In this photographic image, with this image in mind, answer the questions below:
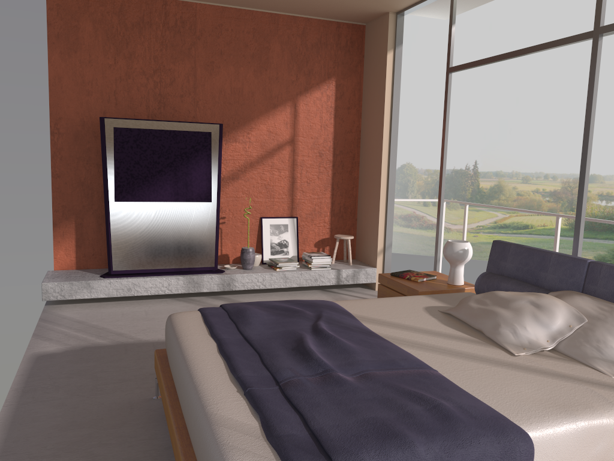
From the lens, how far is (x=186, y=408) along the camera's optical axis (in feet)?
7.23

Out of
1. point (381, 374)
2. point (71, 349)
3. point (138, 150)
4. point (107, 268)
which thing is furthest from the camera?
point (107, 268)

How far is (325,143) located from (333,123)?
265mm

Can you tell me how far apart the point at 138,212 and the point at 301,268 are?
6.28 ft

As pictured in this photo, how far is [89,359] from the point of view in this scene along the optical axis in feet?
12.7

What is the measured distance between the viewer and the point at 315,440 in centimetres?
174

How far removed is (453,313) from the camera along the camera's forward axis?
3.21 m

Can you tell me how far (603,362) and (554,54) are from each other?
2104cm

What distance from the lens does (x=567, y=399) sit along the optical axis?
2.13 metres

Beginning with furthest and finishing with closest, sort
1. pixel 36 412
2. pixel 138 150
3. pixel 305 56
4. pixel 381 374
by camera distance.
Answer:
1. pixel 305 56
2. pixel 138 150
3. pixel 36 412
4. pixel 381 374

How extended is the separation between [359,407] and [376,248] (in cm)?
440

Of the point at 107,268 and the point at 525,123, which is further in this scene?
the point at 525,123

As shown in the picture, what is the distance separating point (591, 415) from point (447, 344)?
2.69 ft

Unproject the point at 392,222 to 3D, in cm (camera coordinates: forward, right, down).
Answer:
(622, 100, -9)

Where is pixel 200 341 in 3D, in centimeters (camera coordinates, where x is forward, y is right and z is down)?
(267, -53, 56)

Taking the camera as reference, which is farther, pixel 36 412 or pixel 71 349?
pixel 71 349

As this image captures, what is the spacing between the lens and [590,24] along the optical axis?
1993cm

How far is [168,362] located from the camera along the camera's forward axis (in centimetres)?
307

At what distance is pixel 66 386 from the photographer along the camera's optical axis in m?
3.42

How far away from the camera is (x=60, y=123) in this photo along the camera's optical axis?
5.42 meters

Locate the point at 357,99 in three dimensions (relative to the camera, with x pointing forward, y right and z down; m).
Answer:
(6.52, 0.61, -1.61)

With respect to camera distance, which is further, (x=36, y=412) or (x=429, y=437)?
(x=36, y=412)

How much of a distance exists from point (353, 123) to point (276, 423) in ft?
16.9
